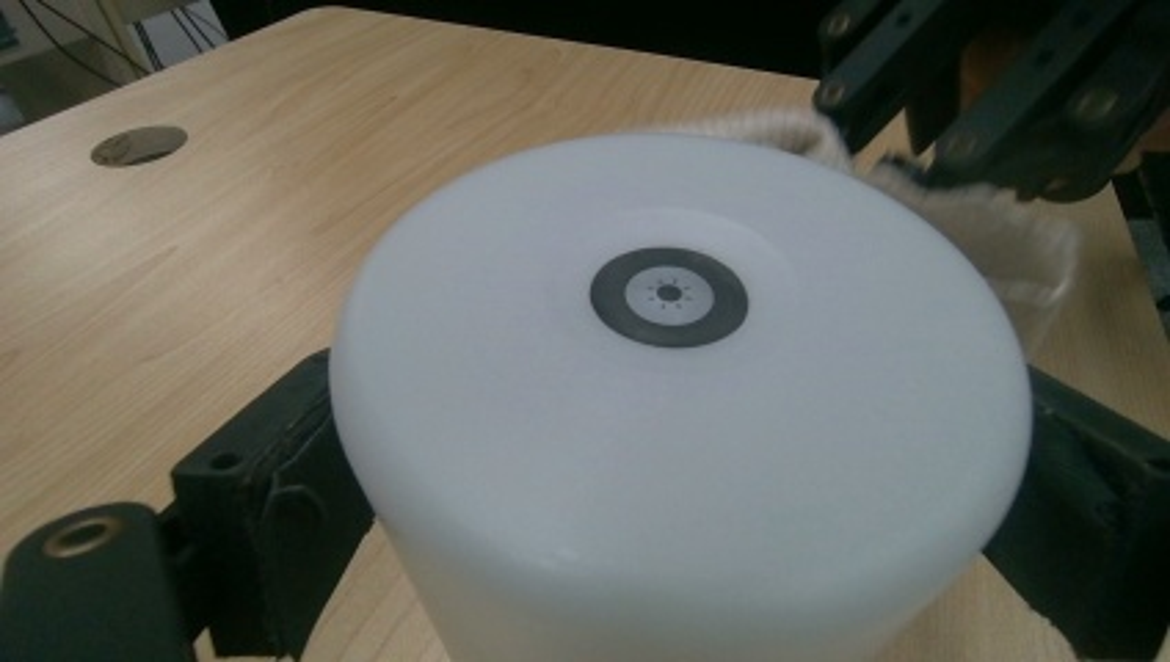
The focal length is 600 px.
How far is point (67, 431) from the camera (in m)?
0.205
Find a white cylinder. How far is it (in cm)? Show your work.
Pixel: (677, 415)
Edge pixels: (332, 398), (1030, 398)
Size in the image = 1030 - 332 = 698 px
True size ≈ 7.0 cm
Depth = focal length × true size / size in the image = 600 × 7.0 / 698 = 6.0 cm
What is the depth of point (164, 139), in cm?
35.2
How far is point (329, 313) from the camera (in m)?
0.246
